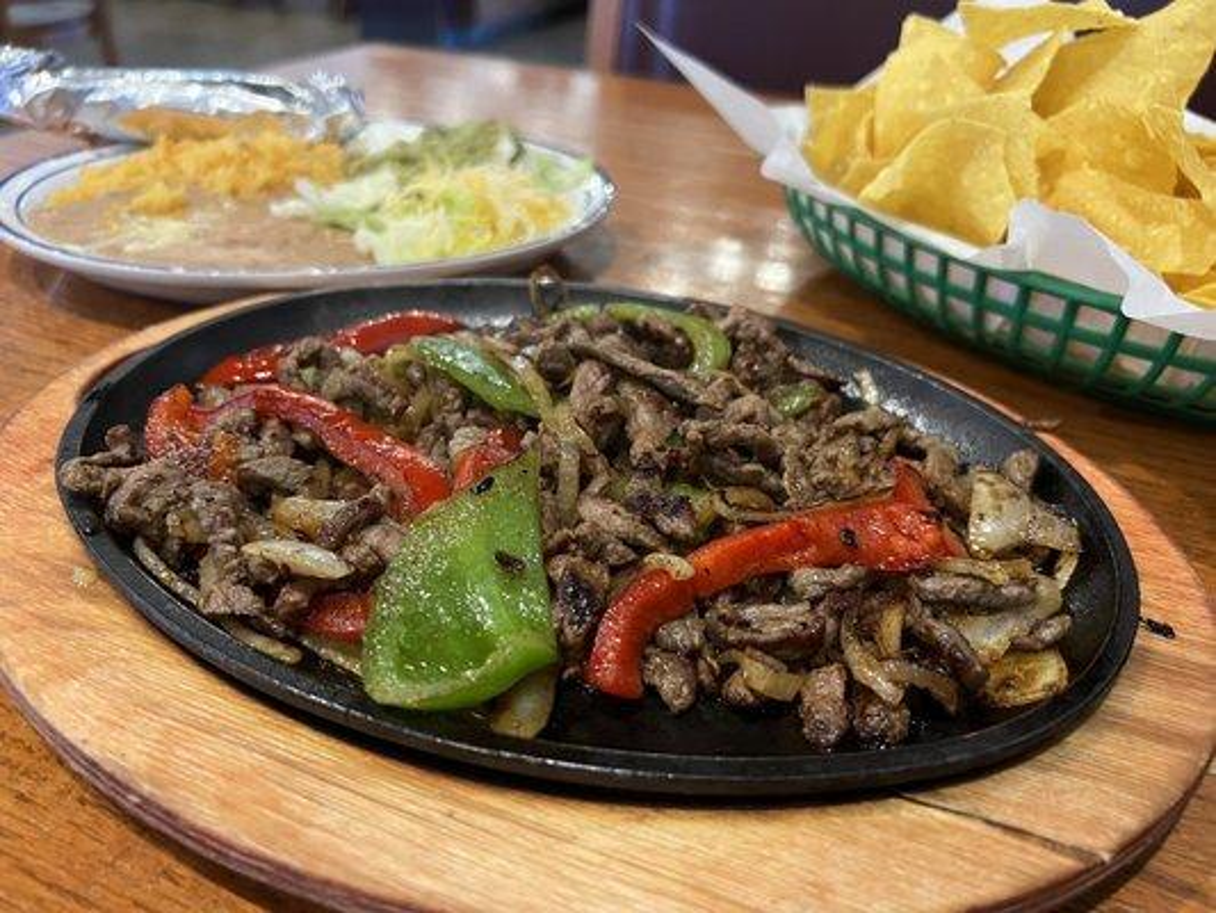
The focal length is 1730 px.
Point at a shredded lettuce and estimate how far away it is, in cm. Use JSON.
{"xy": [443, 195], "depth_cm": 65.9}
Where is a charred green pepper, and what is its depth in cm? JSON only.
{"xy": [464, 599], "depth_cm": 38.9}
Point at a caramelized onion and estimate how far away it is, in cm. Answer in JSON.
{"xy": [300, 558], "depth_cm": 40.3}
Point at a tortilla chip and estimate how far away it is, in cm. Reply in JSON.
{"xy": [950, 181], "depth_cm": 55.0}
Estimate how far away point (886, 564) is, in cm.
41.8
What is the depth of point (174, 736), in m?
0.367
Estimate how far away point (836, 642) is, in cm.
40.5
